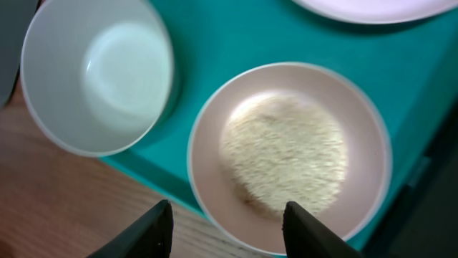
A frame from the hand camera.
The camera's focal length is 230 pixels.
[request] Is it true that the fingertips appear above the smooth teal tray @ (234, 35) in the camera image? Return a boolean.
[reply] False.
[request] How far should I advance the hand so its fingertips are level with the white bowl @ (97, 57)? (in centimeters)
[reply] Roughly 14.0cm.
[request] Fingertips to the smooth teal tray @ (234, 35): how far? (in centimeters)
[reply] I estimate 14.5cm.
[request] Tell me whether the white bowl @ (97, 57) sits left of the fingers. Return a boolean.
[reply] true
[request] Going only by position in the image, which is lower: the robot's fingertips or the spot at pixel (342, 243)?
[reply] In the image, the spot at pixel (342, 243) appears lower than the robot's fingertips.
